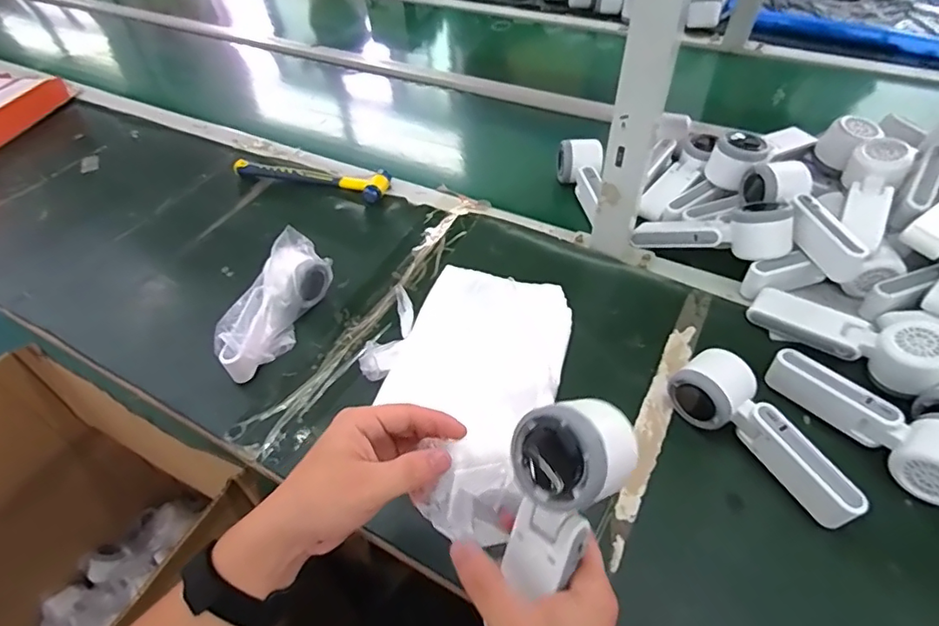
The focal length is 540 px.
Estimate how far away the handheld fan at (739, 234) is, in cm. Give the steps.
Edge pixels: (634, 231), (793, 231)
Physical size ≈ 18.3 cm
Size in pixels = 793 − 634 = 159 px
Depth = focal length × physical size / size in pixels = 540 × 18.3 / 159 = 62.2 cm
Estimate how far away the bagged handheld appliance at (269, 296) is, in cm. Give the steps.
Edge pixels: (314, 245), (226, 371)
Physical size ≈ 16.7 cm
Size in pixels = √((314 − 226)² + (371 − 245)²) = 154 px
Depth = focal length × physical size / size in pixels = 540 × 16.7 / 154 = 58.6 cm
